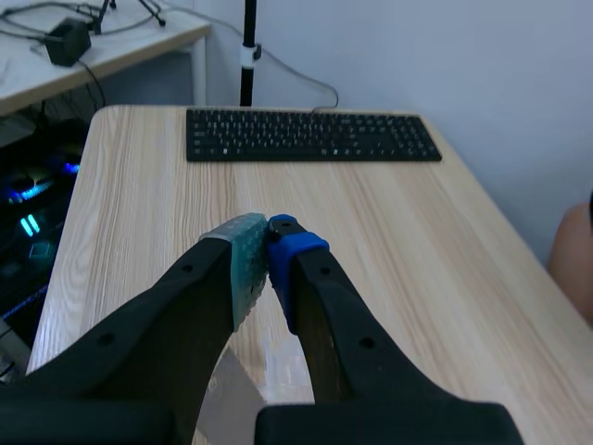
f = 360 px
Please report the distance between the lens and the black keyboard at (310, 136). In centimeters, please. Round it. Answer: about 58 centimetres
What distance separates point (430, 181) from the camera (centimeters)? Round it. Answer: about 57 centimetres
I'm wondering how far point (99, 146) is from the black keyboard at (310, 136). In centimeters, please. Round it. Answer: about 31 centimetres
am i right that point (24, 140) is further from camera than point (99, 146) Answer: yep
100 centimetres: is point (285, 67) farther than that from the camera? Answer: nope
Distance from point (285, 67) to point (520, 349) (centimeters)? Round it. Answer: about 69 centimetres
Find the distance between point (420, 66) and point (430, 181). In centimeters, please. Round it. Answer: about 24 centimetres
Point (452, 285) and point (420, 66): which is further from the camera? Answer: point (420, 66)
